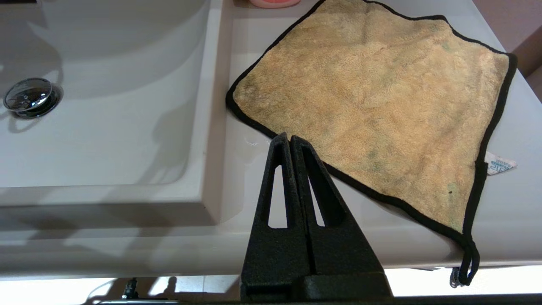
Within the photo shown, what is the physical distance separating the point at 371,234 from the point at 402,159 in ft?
0.290

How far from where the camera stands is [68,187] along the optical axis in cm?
22.3

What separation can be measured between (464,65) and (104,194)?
0.423 m

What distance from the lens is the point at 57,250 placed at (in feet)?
0.838

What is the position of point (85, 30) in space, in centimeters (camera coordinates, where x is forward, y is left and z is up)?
(40.0, 27.7, 18.3)

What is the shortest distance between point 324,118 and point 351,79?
7.1 cm

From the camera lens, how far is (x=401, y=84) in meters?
0.332

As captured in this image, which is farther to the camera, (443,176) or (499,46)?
(499,46)

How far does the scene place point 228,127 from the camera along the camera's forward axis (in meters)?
0.314

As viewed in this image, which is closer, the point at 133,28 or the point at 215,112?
the point at 215,112

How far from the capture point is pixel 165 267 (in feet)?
0.828

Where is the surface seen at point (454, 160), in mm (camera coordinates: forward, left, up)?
(280, -189, -7)

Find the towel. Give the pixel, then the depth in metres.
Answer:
(372, 97), 0.325 metres

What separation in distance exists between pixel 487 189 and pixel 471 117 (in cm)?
8.5

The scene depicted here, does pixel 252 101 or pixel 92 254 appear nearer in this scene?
pixel 92 254

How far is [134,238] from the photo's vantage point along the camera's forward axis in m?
0.258

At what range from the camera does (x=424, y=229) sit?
250mm

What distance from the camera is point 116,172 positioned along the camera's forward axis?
0.315m
